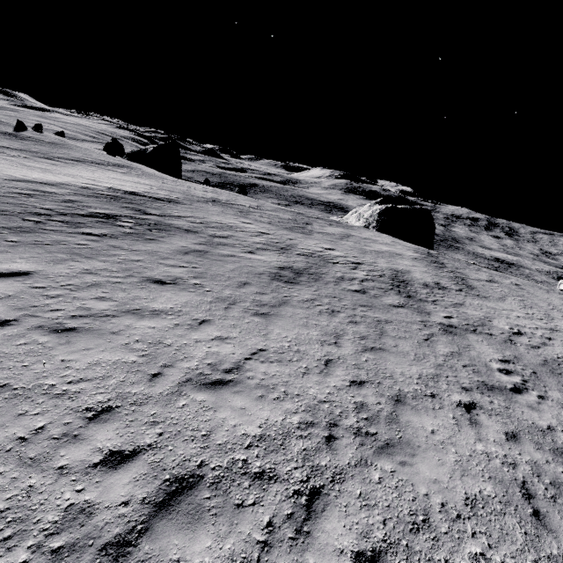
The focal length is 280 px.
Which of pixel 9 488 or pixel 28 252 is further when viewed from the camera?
pixel 28 252

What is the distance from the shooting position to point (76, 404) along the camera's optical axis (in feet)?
17.6

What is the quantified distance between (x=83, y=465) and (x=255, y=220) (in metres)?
24.8

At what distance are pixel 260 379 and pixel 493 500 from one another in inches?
208

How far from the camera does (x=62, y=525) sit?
3691 mm

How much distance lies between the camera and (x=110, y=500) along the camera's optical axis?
4059 mm

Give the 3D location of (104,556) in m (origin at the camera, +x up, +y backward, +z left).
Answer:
(-3.43, -3.51, 2.21)

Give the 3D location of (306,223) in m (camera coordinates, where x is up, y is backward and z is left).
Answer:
(6.59, -32.22, -2.87)

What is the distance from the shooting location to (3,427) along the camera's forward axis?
4676mm

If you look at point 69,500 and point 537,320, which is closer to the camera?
point 69,500

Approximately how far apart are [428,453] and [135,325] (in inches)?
319

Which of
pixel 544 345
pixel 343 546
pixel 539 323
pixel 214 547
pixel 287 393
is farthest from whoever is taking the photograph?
pixel 539 323

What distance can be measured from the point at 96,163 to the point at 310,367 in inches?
1683

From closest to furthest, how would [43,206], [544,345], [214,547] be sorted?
[214,547] < [544,345] < [43,206]

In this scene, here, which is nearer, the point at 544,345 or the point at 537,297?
the point at 544,345

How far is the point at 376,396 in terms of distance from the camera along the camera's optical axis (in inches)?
300

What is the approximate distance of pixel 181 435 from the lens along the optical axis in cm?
527

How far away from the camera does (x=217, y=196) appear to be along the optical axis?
1401 inches

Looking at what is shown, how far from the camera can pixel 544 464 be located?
671 cm

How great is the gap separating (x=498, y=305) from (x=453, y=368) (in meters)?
12.8

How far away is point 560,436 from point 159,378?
10863 mm

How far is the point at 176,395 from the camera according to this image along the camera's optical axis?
6102 mm

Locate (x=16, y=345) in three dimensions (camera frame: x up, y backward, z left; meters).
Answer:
(-1.45, -6.38, 6.01)
